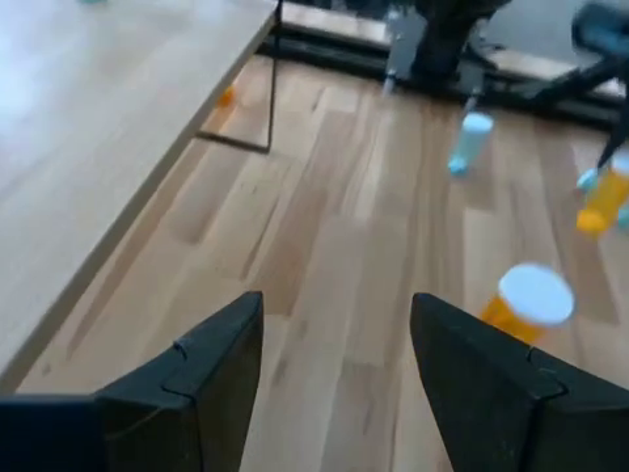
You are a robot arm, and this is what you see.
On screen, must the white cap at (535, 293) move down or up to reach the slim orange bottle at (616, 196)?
up

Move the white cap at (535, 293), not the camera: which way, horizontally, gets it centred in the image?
left

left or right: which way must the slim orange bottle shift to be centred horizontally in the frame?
left

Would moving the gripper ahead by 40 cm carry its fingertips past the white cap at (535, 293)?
yes

